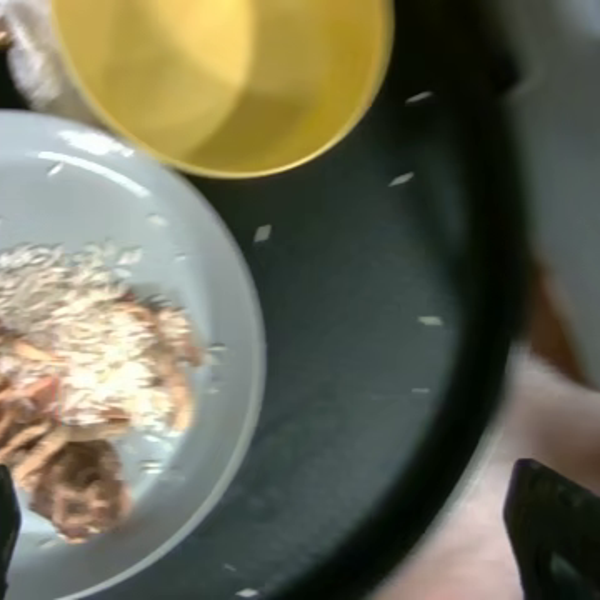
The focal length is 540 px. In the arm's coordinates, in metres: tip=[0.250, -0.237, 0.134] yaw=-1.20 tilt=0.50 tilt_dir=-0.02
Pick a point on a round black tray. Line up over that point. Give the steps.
Round black tray: at (385, 259)
Going straight down, the gripper lands at: (197, 380)
Error right in the image: about 0.087 m
Error up in the image: about 0.055 m
Image right, in the arm's axes = (cos(yaw), sin(yaw)) = (cos(-1.20), sin(-1.20)) = (0.362, -0.932)
Image up, in the arm's axes = (-sin(yaw), cos(yaw)) = (0.932, 0.362)
Move = error right * image right + error up * image up = 0.087 * (0.362, -0.932) + 0.055 * (0.932, 0.362) = (0.083, -0.061) m
New position = tip + move = (0.250, -0.237) + (0.083, -0.061) = (0.333, -0.298) m
Length of the move = sqrt(0.083^2 + (-0.061)^2) = 0.103 m
Lined up to begin with (within 0.02 m)? 0.103 >= 0.02, so no
